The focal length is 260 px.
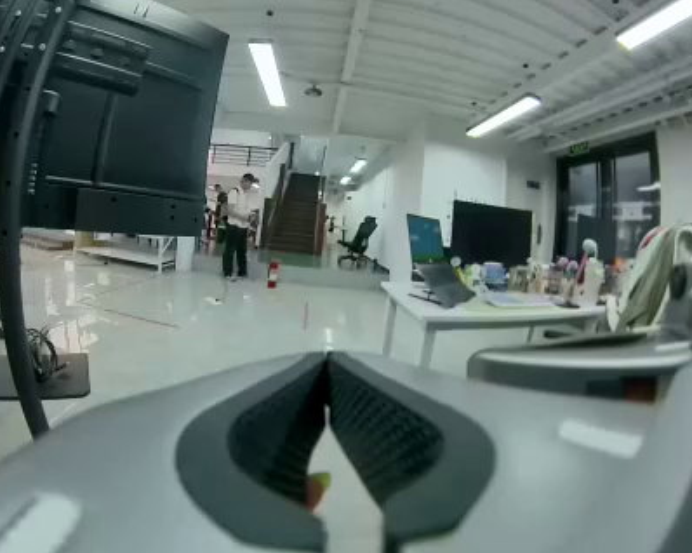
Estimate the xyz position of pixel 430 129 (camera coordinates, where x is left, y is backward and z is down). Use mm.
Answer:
(-1231, -3230, -2002)

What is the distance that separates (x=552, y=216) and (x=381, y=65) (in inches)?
141.15

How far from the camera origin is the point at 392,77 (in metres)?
2.393

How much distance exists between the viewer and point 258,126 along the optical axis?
11.650 ft

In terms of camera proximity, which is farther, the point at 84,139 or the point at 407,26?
the point at 407,26

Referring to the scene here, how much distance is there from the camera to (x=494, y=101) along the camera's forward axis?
2.667 metres

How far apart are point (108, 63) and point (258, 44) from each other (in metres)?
1.792

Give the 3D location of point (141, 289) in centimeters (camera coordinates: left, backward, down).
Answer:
(244.0, -266.5, 25.9)

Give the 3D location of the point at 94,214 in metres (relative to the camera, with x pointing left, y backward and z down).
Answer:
(0.570, -0.432, -0.114)

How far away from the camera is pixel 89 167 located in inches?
16.01

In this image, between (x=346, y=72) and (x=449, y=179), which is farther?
(x=449, y=179)

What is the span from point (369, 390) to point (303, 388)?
0.084ft

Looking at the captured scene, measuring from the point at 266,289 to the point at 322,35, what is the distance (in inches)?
125.98

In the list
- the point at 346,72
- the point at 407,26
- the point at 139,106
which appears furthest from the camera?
the point at 346,72

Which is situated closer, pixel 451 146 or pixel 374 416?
pixel 374 416

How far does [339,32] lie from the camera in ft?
5.637

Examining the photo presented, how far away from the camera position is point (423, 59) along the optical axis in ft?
6.662

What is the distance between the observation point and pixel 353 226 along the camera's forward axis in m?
4.356

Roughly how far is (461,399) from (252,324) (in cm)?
264.7

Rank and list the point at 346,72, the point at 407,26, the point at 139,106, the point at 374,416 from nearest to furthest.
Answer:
1. the point at 374,416
2. the point at 139,106
3. the point at 407,26
4. the point at 346,72

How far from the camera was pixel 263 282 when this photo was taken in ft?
13.078

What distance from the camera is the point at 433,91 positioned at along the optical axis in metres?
2.620

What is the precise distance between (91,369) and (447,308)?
2.062 m
